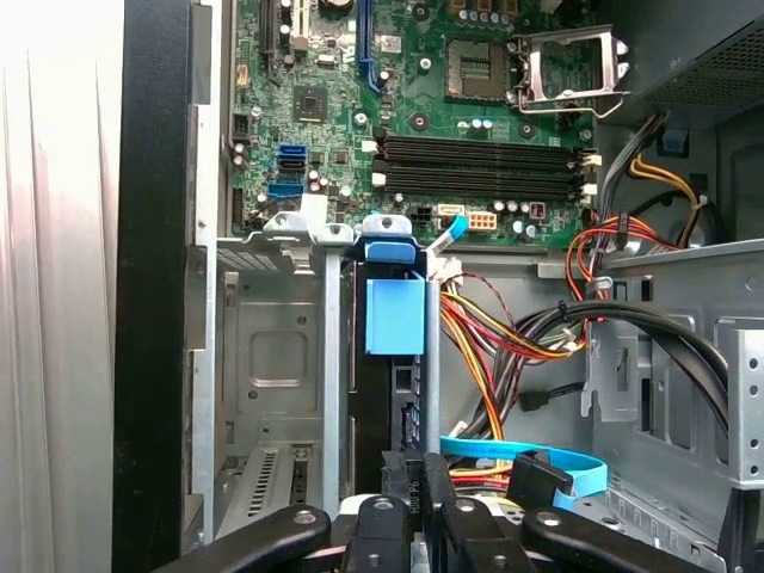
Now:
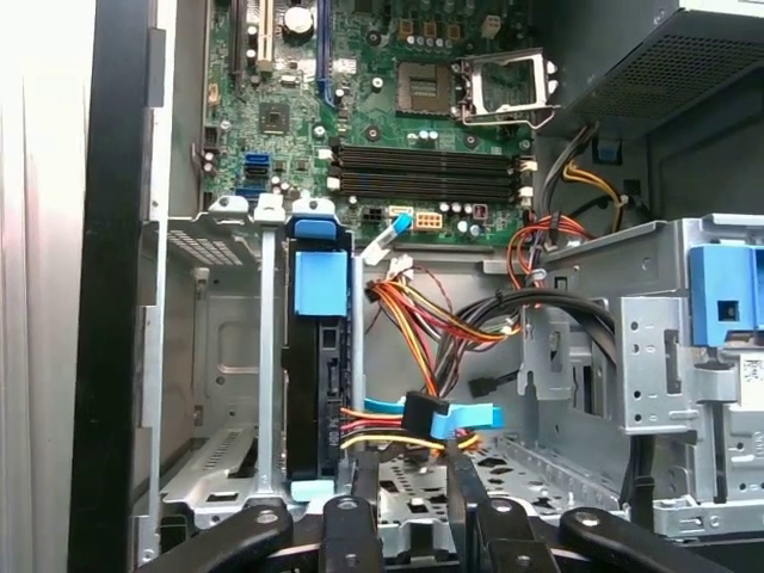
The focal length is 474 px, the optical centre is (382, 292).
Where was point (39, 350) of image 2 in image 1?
[56, 361]
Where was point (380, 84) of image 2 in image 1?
[428, 65]
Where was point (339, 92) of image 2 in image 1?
[384, 74]
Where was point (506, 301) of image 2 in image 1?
[570, 313]
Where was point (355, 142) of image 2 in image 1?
[400, 131]
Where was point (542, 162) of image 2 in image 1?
[604, 155]
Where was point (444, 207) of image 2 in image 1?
[499, 205]
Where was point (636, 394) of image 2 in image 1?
[753, 443]
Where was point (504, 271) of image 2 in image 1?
[561, 276]
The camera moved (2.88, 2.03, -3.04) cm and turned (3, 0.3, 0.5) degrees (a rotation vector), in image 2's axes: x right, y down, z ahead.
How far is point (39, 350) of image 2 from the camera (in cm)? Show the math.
Same point in image 1: (56, 361)
Lens distortion: small
Without the rotation = (56, 361) rotated by (-3, -0.3, -0.5) degrees = (50, 390)
Disparity in y = 390 - 350 = 40 px
Pixels from centre = 390 - 292 = 98 px
Depth = (focal length × move down - pixels from centre × move ahead) / disparity = (474 × 2.03 - 98 × (-3.04)) / 40 = (962.22 - (-297.92)) / 40 = 1260.14 / 40 = 31.5 cm
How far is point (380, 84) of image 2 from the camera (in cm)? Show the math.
Same point in image 1: (428, 65)
Lens distortion: small
Without the rotation = (428, 65) rotated by (-3, -0.3, -0.5) degrees = (423, 95)
Disparity in x = 423 - 380 = 43 px
Pixels from centre = 423 - 382 = 41 px
Depth = (focal length × move right - pixels from centre × move ahead) / disparity = (474 × 2.88 - 41 × (-3.04)) / 43 = (1365.12 - (-124.64)) / 43 = 1489.76 / 43 = 34.6 cm
